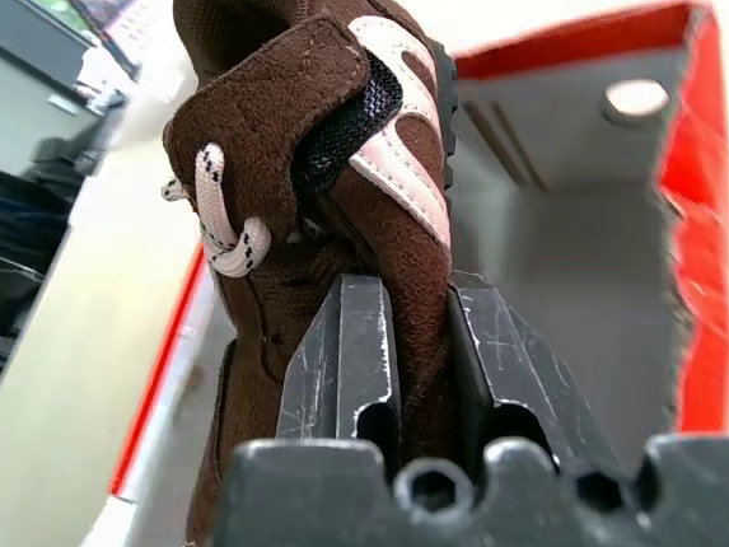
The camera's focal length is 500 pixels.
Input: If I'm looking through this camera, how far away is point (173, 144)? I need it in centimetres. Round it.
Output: 10 centimetres.
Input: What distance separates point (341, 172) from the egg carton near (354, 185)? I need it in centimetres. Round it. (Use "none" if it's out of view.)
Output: none
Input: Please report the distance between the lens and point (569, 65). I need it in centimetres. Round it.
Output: 15 centimetres.
